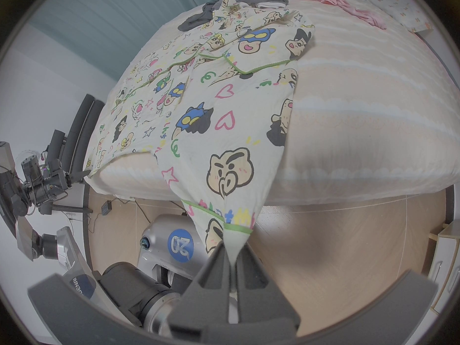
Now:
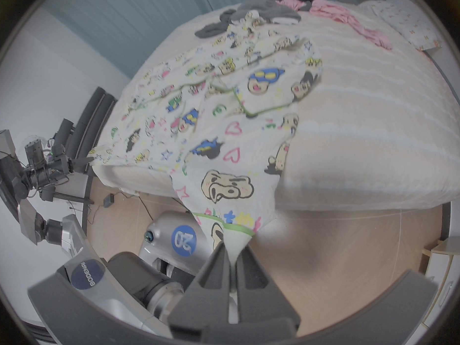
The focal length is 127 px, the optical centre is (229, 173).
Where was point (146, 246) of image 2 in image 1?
[143, 253]
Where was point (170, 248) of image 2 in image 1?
[167, 253]
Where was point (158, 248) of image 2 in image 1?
[155, 255]
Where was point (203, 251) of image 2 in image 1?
[201, 255]
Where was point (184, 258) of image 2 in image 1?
[182, 263]
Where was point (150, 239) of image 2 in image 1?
[147, 246]
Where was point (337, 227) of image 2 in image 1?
[342, 217]
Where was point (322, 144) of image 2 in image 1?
[329, 123]
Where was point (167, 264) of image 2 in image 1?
[167, 270]
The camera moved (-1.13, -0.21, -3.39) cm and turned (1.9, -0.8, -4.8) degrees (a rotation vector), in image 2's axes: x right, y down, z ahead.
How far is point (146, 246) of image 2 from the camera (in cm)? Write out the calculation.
Same point in image 1: (143, 253)
Lens distortion: too large to triangulate
Estimated depth ≈ 37.7 cm
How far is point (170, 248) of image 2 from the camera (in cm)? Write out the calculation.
Same point in image 1: (167, 253)
Lens distortion: too large to triangulate
Estimated depth ≈ 35.0 cm
